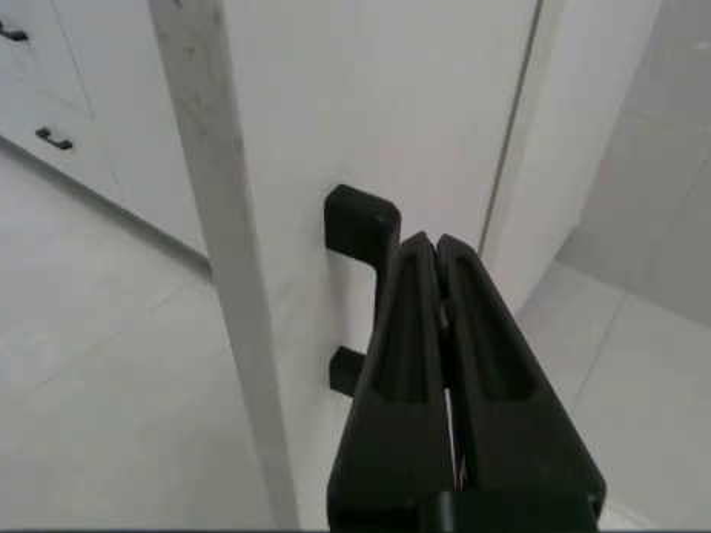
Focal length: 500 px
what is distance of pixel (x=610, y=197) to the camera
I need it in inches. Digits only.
38.5

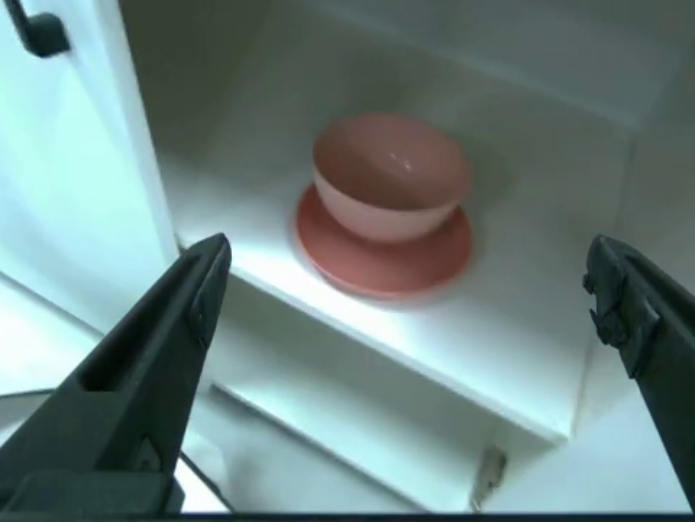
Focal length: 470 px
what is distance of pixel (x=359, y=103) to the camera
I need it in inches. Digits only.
22.5

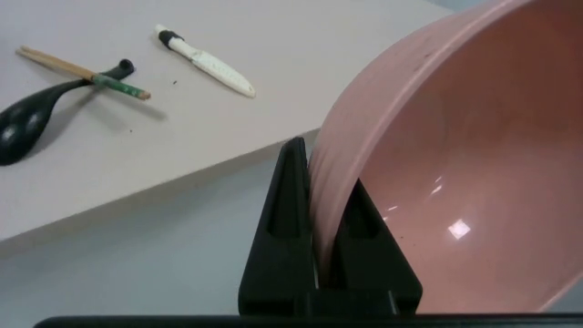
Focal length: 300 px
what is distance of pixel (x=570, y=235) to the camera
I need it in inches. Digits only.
5.7

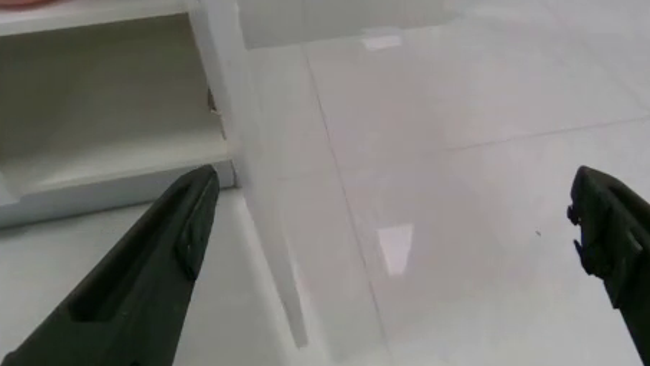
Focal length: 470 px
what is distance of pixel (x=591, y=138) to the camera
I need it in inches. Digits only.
39.9

